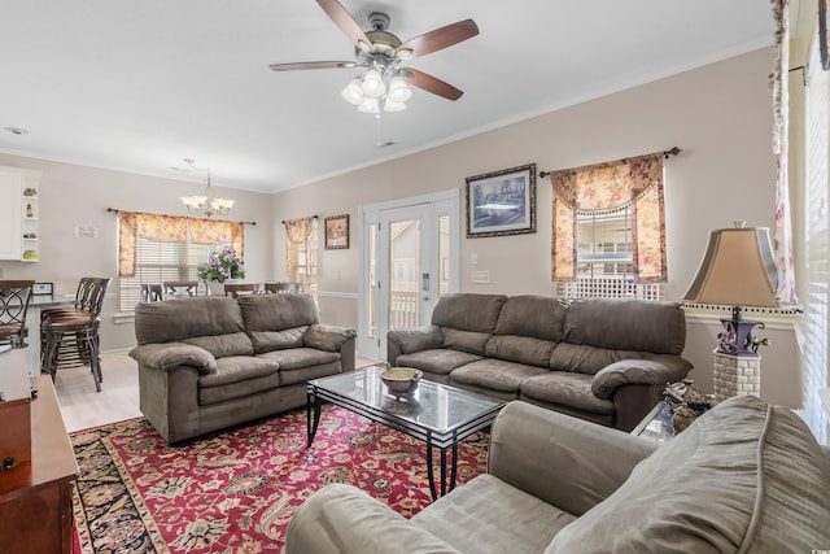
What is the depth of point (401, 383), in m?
2.356
